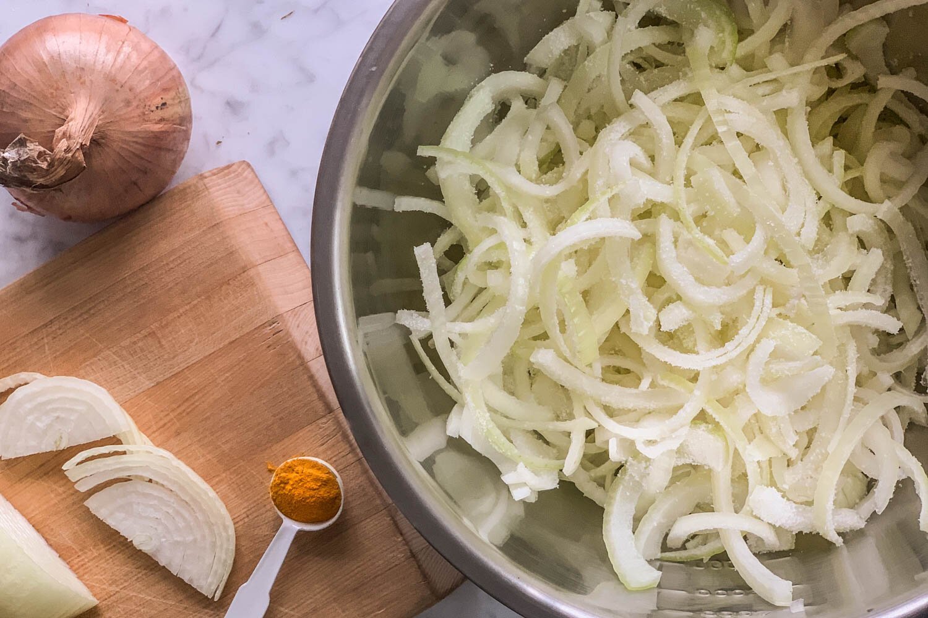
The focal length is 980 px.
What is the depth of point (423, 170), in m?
0.32
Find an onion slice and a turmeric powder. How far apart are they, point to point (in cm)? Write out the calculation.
Onion slice: at (159, 510), depth ≈ 36.3 cm
Turmeric powder: at (305, 491), depth ≈ 35.2 cm
Difference across the image ≈ 5.6 cm
Depth difference = 36.3 − 35.2 = 1.1 cm
Total distance = √(difference across the image² + depth difference²) = √(5.6² + 1.1²) = 5.7 cm
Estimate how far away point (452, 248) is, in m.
0.34
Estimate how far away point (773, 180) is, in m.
0.31
